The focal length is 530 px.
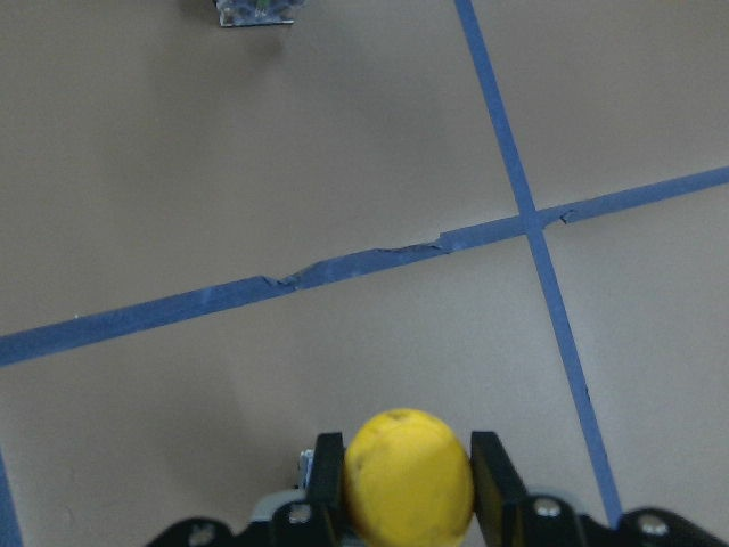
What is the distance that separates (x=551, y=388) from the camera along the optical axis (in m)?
0.255

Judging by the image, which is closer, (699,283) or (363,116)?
(363,116)

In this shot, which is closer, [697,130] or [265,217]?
[265,217]

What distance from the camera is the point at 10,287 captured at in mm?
181

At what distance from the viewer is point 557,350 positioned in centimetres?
25.8

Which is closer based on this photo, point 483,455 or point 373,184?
point 483,455

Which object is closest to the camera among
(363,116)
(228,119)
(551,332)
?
(228,119)

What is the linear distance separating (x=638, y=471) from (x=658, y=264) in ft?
0.358

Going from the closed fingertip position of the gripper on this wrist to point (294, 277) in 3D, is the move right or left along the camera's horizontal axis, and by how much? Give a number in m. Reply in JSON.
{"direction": "left", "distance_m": 0.041}

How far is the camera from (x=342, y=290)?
22.3cm

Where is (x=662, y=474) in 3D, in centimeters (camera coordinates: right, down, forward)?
(15.4, 10.3, 27.3)

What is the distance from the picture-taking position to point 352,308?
0.734ft

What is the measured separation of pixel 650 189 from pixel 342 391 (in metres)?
0.205

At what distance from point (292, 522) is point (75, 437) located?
0.371 ft

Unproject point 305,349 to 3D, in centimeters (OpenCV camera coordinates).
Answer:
(-2.4, 3.0, 21.5)

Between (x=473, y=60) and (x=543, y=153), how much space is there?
5.8cm

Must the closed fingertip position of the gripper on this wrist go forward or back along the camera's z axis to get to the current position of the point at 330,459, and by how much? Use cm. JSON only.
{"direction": "back", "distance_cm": 2.0}

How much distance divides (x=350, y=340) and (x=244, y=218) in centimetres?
6.6

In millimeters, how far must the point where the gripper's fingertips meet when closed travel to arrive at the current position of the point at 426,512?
27

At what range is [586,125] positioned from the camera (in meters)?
0.279

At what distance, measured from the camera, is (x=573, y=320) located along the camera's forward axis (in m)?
0.264

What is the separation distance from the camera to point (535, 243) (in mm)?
261

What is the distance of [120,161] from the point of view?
0.648ft

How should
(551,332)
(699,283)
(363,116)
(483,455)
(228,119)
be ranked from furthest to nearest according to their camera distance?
(699,283), (551,332), (363,116), (228,119), (483,455)

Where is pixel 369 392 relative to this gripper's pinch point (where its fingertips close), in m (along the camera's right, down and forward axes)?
(-0.011, -0.008, 0.062)

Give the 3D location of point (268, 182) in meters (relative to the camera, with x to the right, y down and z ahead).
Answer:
(-0.040, -0.038, 0.216)

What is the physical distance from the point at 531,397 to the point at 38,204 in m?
0.221
